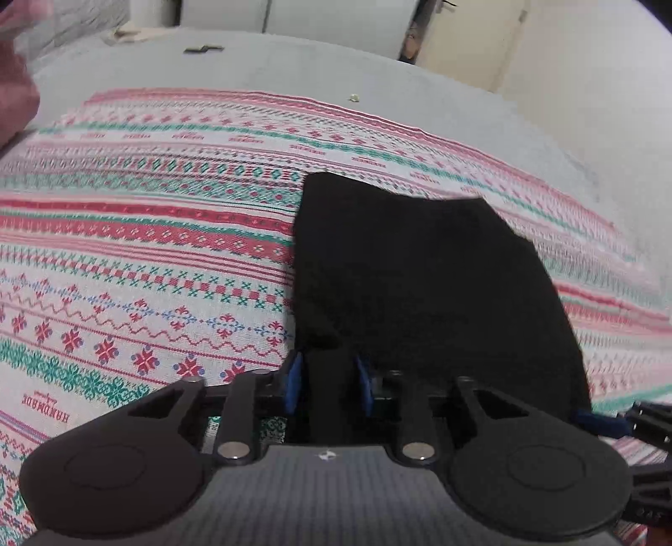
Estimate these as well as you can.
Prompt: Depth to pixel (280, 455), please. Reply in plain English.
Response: Looks like 5.9 centimeters.

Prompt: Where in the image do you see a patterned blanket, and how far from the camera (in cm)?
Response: (147, 251), 19.5 centimeters

